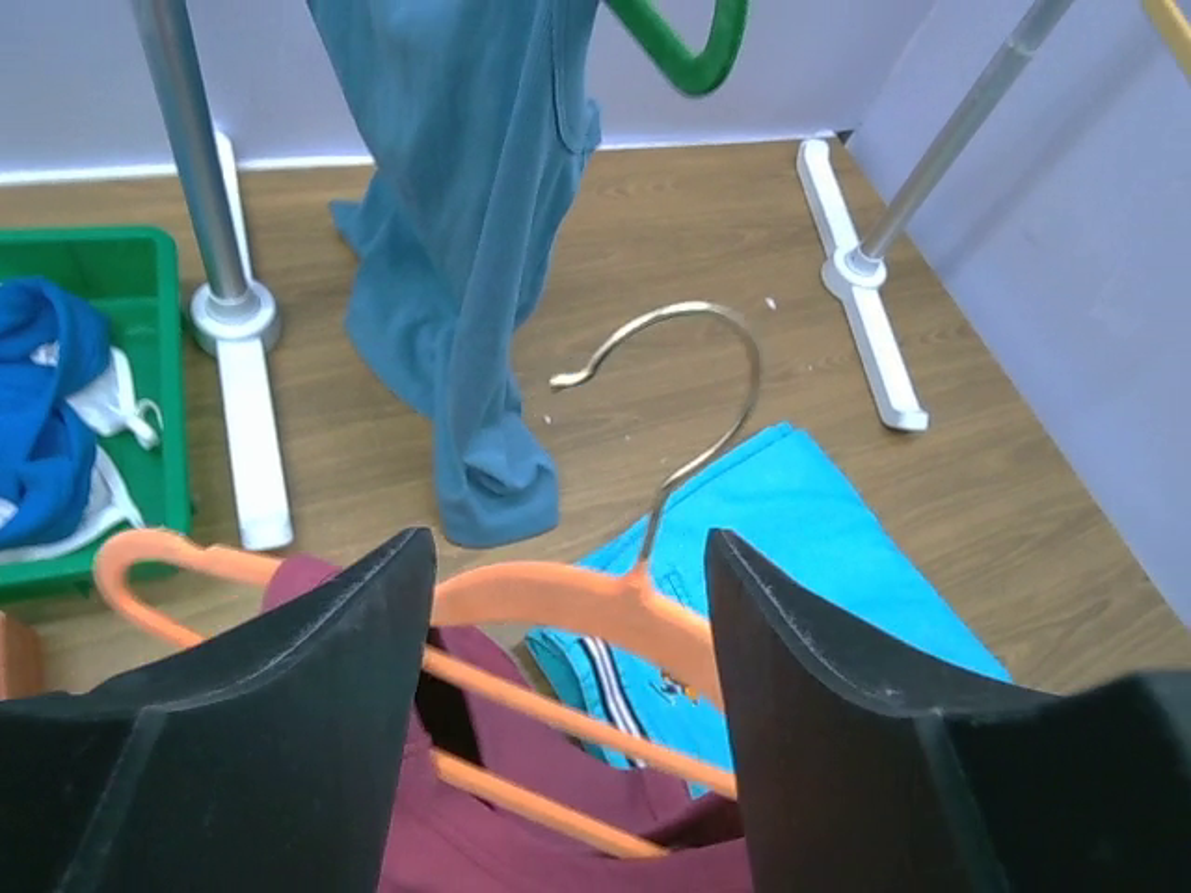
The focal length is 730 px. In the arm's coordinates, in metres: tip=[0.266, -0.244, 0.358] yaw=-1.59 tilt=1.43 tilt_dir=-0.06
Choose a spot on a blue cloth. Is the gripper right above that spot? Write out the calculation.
Blue cloth: at (47, 445)
Where the gripper would land: (442, 781)
Gap right in the picture: about -0.254 m
Gap up in the picture: about 0.168 m
Picture right, in the arm's axes = (cos(yaw), sin(yaw)) = (cos(-1.59), sin(-1.59)) = (-0.019, -1.000)
Picture up, in the arm's axes = (-sin(yaw), cos(yaw)) = (1.000, -0.019)
Move = gap right * picture right + gap up * picture up = -0.254 * (-0.019, -1.000) + 0.168 * (1.000, -0.019) = (0.173, 0.251) m
Goal = tip + move = (0.266, -0.244) + (0.173, 0.251) = (0.439, 0.007) m
Distance to move = sqrt(0.173^2 + 0.251^2) = 0.305 m
Lined up (within 0.02 m)? 0.305 >= 0.02, so no
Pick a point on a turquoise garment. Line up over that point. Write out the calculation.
Turquoise garment: at (775, 492)
Where the gripper would land: (442, 781)
Gap right in the picture: about 0.221 m
Gap up in the picture: about 0.202 m
Picture right, in the arm's axes = (cos(yaw), sin(yaw)) = (cos(-1.59), sin(-1.59)) = (-0.019, -1.000)
Picture up, in the arm's axes = (-sin(yaw), cos(yaw)) = (1.000, -0.019)
Move = gap right * picture right + gap up * picture up = 0.221 * (-0.019, -1.000) + 0.202 * (1.000, -0.019) = (0.198, -0.225) m
Goal = tip + move = (0.266, -0.244) + (0.198, -0.225) = (0.464, -0.469) m
Distance to move = sqrt(0.198^2 + (-0.225)^2) = 0.300 m
Lined up already (within 0.02 m)? 0.300 >= 0.02, so no
